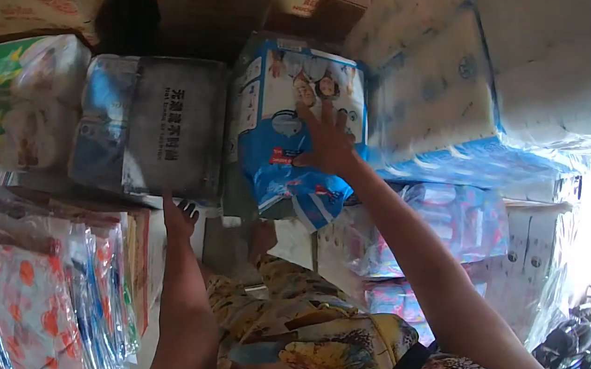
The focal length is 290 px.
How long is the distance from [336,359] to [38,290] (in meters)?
0.375

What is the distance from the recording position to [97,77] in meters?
0.616

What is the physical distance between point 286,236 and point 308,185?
2.529 ft

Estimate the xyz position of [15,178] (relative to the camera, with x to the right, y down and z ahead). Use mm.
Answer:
(-1275, -11, 839)

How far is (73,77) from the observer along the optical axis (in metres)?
0.566

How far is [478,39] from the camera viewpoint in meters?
0.272

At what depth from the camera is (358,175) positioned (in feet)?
1.294

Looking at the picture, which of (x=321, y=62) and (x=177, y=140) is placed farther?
(x=177, y=140)

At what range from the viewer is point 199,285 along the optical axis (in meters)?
0.400

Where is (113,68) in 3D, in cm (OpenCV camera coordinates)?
(-50.7, -32.8, 63.8)

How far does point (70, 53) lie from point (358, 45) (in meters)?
0.764

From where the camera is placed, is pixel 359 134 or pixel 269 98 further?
pixel 359 134

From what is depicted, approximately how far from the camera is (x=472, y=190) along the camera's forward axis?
0.584 meters

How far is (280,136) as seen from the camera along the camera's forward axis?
47.7 centimetres

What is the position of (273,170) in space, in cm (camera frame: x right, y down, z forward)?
(-3.6, -2.4, 48.3)

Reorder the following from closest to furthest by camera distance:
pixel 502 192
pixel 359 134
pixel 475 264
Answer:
pixel 359 134, pixel 502 192, pixel 475 264

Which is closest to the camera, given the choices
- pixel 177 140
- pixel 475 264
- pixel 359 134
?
pixel 359 134

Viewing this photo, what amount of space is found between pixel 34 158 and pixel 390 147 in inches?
34.10

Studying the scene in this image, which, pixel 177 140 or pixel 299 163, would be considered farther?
pixel 177 140

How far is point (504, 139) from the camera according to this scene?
271 millimetres

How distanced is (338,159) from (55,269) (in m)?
0.414

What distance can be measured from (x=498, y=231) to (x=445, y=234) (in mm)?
235

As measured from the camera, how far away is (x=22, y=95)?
488mm
